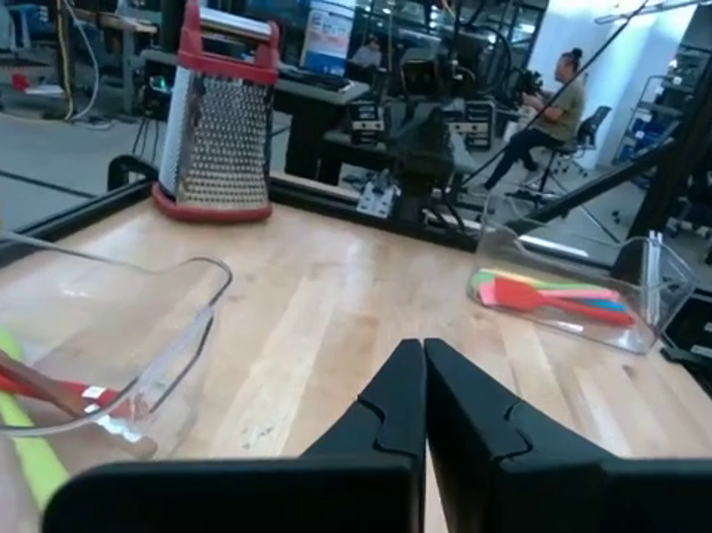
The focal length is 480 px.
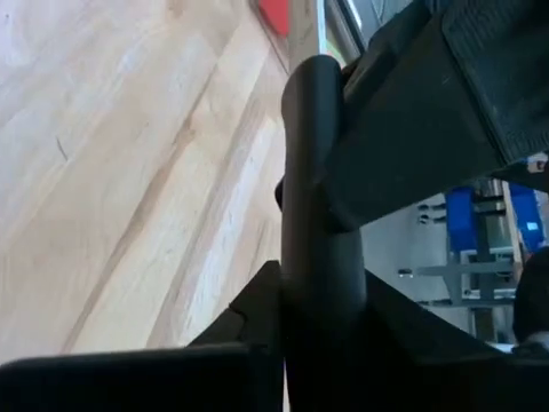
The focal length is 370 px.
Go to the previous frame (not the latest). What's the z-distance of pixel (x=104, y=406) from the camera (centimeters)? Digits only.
27.8
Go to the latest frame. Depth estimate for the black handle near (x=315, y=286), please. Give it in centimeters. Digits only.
7.5
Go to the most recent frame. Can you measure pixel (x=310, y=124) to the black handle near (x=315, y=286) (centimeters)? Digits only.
4.0
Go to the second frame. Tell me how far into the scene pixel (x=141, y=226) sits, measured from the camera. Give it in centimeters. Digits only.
23.6
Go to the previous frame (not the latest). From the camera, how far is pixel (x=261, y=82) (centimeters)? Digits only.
60.1
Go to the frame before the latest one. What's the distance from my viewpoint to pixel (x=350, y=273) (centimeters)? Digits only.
59.1
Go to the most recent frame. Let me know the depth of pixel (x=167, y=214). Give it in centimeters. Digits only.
25.5
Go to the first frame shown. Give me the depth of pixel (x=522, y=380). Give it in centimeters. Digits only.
45.7
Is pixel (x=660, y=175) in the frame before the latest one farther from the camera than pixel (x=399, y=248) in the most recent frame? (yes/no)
no
